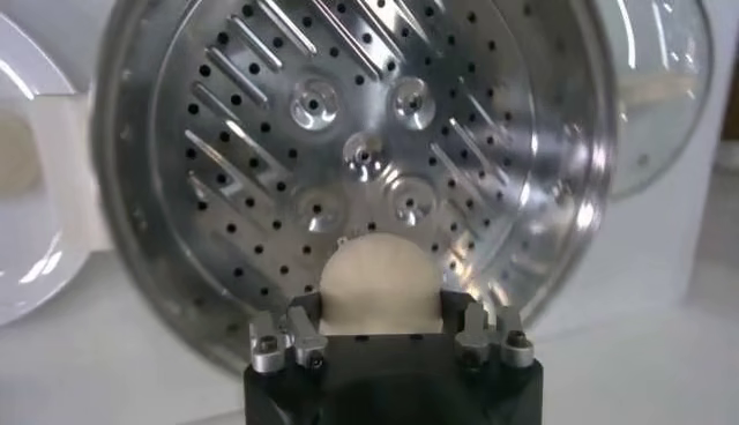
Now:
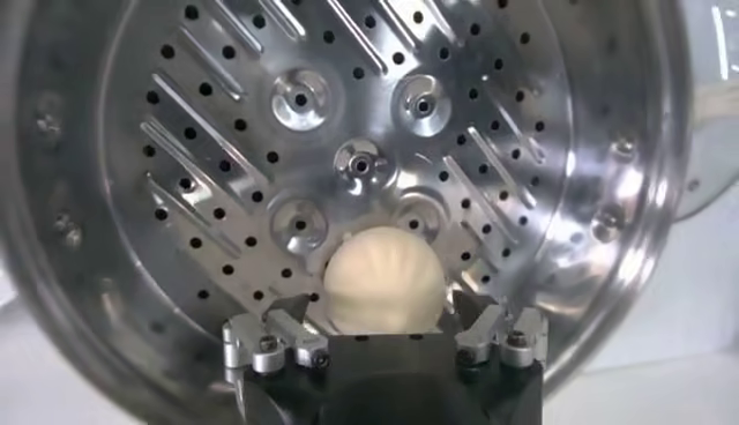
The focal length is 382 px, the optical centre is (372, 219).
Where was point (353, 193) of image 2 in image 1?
[360, 178]
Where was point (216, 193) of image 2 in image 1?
[247, 186]
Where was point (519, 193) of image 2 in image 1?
[494, 172]
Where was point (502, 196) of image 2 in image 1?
[481, 176]
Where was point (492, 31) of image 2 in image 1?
[465, 41]
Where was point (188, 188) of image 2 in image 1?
[224, 183]
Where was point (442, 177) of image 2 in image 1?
[431, 162]
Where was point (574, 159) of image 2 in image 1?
[537, 142]
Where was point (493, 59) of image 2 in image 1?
[467, 63]
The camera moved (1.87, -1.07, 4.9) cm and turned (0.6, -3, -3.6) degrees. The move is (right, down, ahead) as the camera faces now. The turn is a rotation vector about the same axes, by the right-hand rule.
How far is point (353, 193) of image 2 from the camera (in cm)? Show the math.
Match in image 1: (360, 178)
Lens distortion: small
With the camera's turn undone = (360, 178) rotated by (-0.6, 3, 3.6) degrees = (382, 182)
Disparity in x = 382 - 353 = 29 px
Pixels from centre = 382 - 372 = 10 px
Depth = (focal length * move right - pixels from centre * move ahead) / disparity = (382 * 1.87 - 10 * 4.9) / 29 = (714.34 - 49) / 29 = 665.34 / 29 = 22.9 cm
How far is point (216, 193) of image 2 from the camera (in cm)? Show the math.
Match in image 1: (247, 186)
Lens distortion: small
With the camera's turn undone = (247, 186) rotated by (-0.6, 3, 3.6) degrees = (271, 183)
Disparity in x = 271 - 216 = 55 px
Pixels from centre = 271 - 372 = -101 px
Depth = (focal length * move right - pixels from centre * move ahead) / disparity = (382 * 1.87 - (-101) * 4.9) / 55 = (714.34 - (-494.9)) / 55 = 1209.24 / 55 = 22.0 cm
